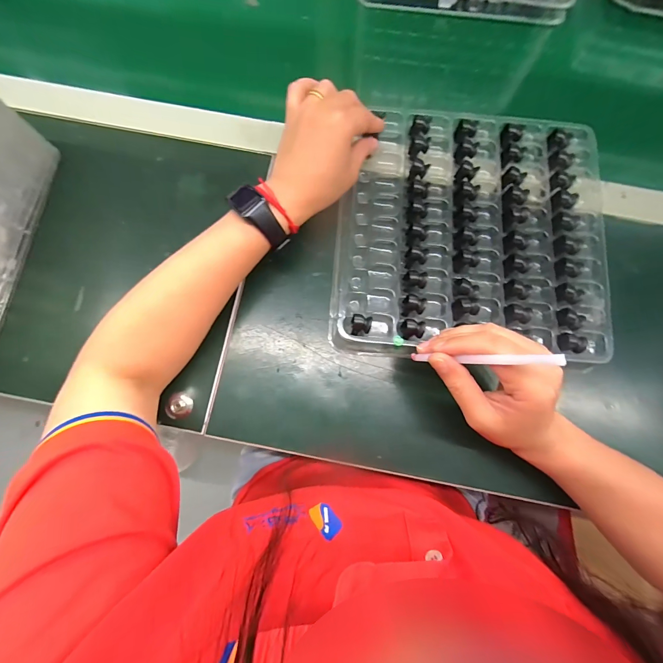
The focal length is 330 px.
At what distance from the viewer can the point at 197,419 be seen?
1.003 ft

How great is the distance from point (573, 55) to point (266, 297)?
599 mm

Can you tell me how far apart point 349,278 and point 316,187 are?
9.2cm

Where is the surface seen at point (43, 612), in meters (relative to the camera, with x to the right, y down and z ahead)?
(-0.119, 0.117, 0.137)

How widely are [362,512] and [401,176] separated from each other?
0.315 m

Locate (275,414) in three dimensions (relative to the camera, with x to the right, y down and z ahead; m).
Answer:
(-0.053, 0.078, 0.311)

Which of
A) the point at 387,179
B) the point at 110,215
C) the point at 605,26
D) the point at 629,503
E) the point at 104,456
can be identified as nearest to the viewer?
the point at 104,456

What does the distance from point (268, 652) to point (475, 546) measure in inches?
6.43

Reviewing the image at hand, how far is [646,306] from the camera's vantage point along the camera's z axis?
0.429 m

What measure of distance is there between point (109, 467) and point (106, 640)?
0.082 metres

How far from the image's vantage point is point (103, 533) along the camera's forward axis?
0.545 feet

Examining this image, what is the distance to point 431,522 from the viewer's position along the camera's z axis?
0.258 m

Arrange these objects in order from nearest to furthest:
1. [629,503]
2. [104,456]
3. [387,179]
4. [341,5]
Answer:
1. [104,456]
2. [629,503]
3. [387,179]
4. [341,5]

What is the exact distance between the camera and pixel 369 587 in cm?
16.0

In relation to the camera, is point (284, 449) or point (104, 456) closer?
point (104, 456)

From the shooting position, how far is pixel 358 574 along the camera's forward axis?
162mm

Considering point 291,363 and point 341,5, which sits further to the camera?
point 341,5

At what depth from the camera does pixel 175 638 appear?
14.0 cm

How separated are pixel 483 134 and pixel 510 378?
27.6 centimetres

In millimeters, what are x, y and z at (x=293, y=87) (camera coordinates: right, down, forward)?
(-34, -218, 294)

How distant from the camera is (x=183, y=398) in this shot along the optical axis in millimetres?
312

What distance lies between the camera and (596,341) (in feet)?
0.998

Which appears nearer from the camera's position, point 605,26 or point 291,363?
point 291,363
